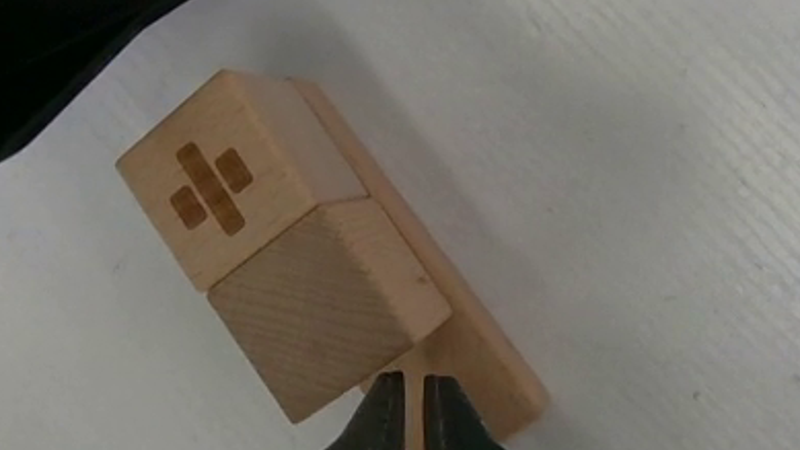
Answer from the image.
**Question:** To swap the flat tan bar and the plain cube at (317, 309), which way should someone at the camera slide the plain cube at (317, 309), left or right?
a: left
b: right
**Answer:** b

**Question:** From the camera's view, is the claim 'the flat tan bar is not left of the plain cube at (317, 309)' mistaken?
a: no
b: yes
**Answer:** a

**Question:** If a horizontal line sweeps down the photo from its top edge, which would it touch first, the wood block tower or the flat tan bar?
a: the flat tan bar
b: the wood block tower
**Answer:** b

**Question:** Which of the wood block tower or the plain cube at (317, 309) would a wiper moving upward from the image's bottom border reach sooner?
a: the wood block tower
b: the plain cube
**Answer:** b

